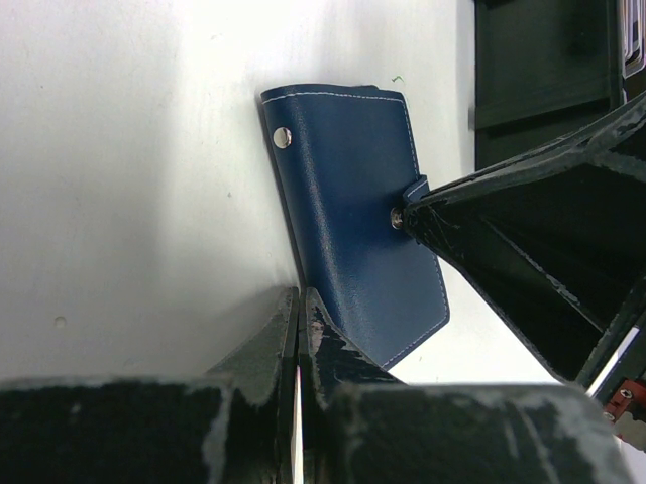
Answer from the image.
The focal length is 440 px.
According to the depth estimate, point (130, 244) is 113 millimeters from the camera.
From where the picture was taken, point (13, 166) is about 94 millimeters away.
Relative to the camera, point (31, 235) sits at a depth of 96 millimeters.
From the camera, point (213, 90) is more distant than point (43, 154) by 36 millimeters.
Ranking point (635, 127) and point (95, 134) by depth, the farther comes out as point (95, 134).
